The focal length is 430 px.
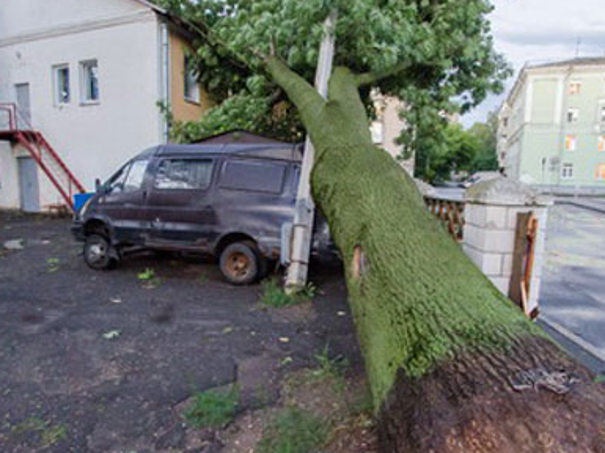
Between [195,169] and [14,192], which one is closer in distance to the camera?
[195,169]

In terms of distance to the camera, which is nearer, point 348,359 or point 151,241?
point 348,359

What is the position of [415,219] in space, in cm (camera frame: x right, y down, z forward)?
(88, -6, 330)

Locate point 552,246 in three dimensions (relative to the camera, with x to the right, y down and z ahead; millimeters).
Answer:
(5840, 454, 9915)

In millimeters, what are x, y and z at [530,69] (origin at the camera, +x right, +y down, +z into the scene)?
(19949, -13641, 37158)

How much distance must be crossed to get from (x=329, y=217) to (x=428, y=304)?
1742 millimetres

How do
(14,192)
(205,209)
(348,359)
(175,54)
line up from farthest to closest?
(14,192) > (175,54) > (205,209) > (348,359)

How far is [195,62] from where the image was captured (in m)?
12.7

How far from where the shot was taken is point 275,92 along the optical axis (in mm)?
9605

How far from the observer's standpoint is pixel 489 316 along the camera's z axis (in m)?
2.22

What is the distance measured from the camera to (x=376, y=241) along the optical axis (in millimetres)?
3150

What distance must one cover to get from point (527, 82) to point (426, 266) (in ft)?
136

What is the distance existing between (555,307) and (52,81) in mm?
15379

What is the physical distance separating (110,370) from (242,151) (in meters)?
3.53

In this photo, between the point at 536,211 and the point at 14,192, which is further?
the point at 14,192

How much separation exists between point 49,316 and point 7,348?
89 cm

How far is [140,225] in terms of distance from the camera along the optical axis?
22.0 ft

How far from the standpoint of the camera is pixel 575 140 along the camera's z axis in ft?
117

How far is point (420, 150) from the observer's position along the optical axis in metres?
10.8

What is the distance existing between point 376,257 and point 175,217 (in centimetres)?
421

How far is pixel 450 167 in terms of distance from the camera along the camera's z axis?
43.2 metres

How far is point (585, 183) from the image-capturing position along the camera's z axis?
3599 cm

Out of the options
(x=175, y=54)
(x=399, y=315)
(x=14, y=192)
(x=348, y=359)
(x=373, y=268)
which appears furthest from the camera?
(x=14, y=192)
